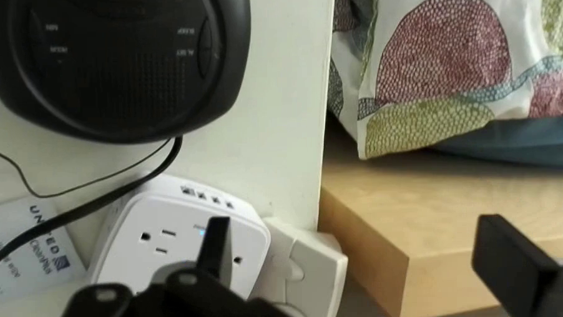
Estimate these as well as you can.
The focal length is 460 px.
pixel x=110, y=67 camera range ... 0.227 m
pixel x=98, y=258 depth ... 0.270 m
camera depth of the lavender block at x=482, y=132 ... lavender block not found
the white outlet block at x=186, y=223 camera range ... 0.276 m
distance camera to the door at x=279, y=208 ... not in frame
